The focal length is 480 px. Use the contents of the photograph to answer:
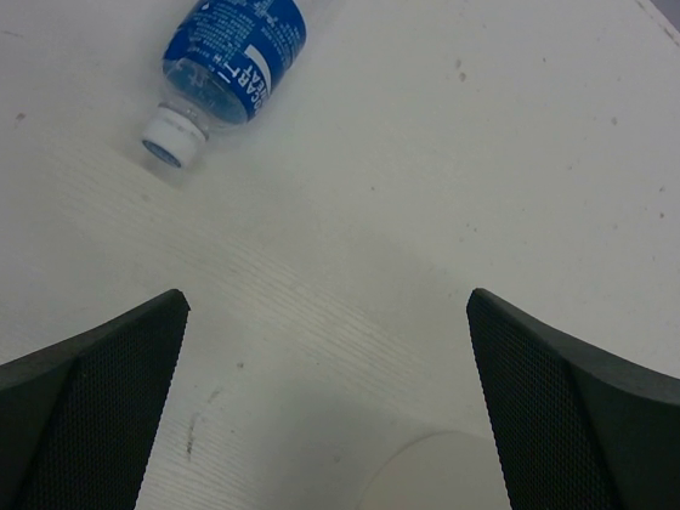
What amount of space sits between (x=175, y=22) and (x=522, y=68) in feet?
0.950

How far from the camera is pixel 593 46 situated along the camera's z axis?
0.449 m

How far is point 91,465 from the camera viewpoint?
0.350 ft

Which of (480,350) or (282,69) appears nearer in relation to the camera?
(480,350)

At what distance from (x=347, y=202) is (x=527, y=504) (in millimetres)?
256

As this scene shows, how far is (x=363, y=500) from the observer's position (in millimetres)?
320

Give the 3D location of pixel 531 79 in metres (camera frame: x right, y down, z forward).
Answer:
(0.170, -0.156, 0.413)

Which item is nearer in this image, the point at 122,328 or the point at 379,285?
the point at 122,328

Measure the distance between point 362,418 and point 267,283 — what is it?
0.114 metres

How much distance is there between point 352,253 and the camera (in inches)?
13.13

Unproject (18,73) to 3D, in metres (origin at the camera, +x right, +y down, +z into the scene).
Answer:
(-0.181, -0.102, 0.265)

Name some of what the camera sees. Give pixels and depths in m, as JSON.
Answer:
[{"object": "white table", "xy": [497, 134], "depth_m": 0.393}, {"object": "blue label", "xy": [236, 43], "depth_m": 0.251}]

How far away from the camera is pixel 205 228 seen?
0.974 ft

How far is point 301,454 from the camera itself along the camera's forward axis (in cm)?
30.7

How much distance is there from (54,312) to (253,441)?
0.453ft

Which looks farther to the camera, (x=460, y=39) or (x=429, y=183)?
(x=460, y=39)

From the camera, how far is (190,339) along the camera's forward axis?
0.288 metres

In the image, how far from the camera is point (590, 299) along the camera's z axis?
0.418 m
